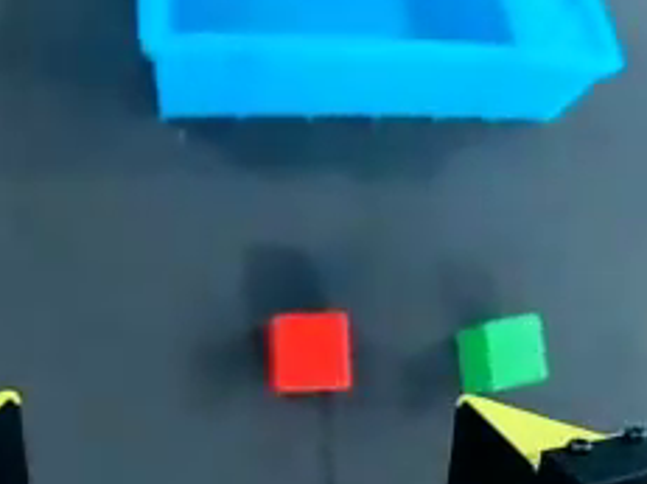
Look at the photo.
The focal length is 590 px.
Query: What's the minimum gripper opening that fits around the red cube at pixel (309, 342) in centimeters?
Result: 3.2 cm
